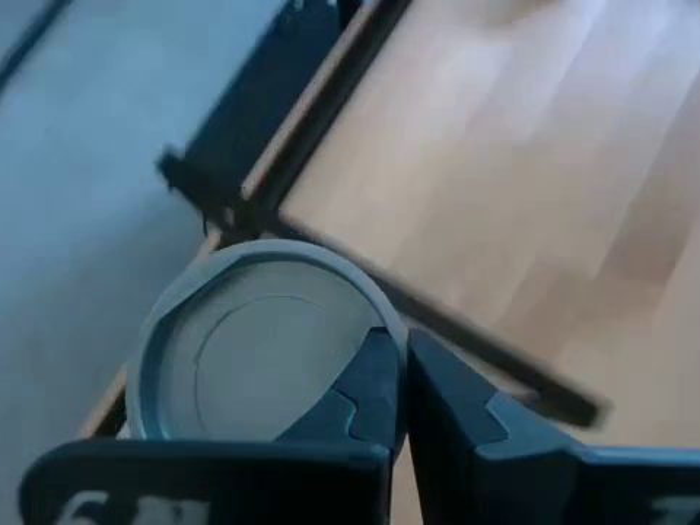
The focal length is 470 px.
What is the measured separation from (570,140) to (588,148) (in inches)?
0.59

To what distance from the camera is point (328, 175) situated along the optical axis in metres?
0.388

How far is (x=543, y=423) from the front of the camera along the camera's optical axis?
2.50 inches

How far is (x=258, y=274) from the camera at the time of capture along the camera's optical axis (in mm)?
118

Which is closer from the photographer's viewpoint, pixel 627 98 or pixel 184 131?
pixel 627 98

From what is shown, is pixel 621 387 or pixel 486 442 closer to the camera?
pixel 486 442

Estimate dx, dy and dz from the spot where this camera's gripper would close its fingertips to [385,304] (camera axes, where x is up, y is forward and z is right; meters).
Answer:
(0.011, 0.000, -0.002)

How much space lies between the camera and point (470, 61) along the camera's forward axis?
408mm

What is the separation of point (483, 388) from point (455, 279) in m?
0.294

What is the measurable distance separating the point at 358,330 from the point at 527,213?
0.298 meters

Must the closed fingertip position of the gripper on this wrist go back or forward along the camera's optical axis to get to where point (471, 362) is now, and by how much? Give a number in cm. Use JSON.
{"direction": "forward", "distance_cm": 6.5}

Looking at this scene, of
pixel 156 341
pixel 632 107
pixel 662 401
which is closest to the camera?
pixel 156 341

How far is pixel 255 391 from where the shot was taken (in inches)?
4.54

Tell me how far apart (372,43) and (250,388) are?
1.222 feet

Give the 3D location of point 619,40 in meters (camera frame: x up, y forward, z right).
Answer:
(0.193, 0.406, 0.233)

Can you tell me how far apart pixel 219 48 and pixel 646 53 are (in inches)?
50.45

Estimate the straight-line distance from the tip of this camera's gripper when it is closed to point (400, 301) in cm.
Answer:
7.4

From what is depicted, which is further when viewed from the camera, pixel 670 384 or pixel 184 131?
pixel 184 131

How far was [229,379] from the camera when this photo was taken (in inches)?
4.56

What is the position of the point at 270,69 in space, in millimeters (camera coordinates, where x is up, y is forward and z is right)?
(315, 772, -130)

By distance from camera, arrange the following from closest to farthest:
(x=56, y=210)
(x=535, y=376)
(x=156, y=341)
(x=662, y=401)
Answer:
(x=156, y=341)
(x=535, y=376)
(x=662, y=401)
(x=56, y=210)

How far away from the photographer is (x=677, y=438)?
0.327 m

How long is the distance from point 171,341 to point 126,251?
1.282 meters

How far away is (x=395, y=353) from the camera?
0.297ft

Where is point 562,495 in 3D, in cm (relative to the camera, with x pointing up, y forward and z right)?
(-1.9, 3.9, 1.8)

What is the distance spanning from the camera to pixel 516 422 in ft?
0.208

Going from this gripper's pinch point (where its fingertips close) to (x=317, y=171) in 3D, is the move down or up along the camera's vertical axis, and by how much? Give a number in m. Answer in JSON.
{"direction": "up", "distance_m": 0.095}
